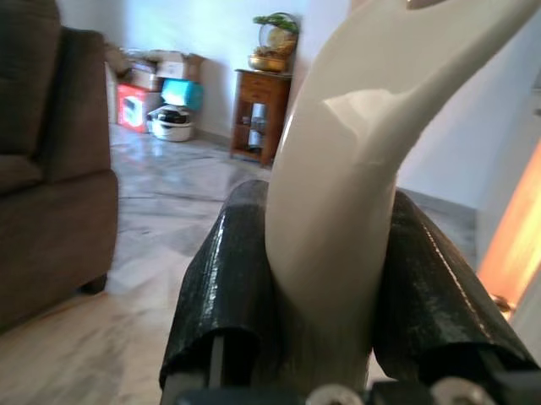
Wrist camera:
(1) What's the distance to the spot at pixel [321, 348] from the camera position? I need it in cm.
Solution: 6.3 cm
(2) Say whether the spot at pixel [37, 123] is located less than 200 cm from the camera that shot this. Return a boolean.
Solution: true
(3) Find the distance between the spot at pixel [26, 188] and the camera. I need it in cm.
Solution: 82.1 cm
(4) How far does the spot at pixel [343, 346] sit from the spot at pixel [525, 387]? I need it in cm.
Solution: 3.3 cm
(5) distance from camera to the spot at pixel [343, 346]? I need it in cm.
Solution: 6.4 cm
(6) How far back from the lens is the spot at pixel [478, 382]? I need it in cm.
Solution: 6.8 cm
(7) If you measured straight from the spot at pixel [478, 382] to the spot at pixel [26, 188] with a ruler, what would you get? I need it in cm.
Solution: 97.7 cm
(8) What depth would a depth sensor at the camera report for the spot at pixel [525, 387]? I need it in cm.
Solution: 6.3 cm
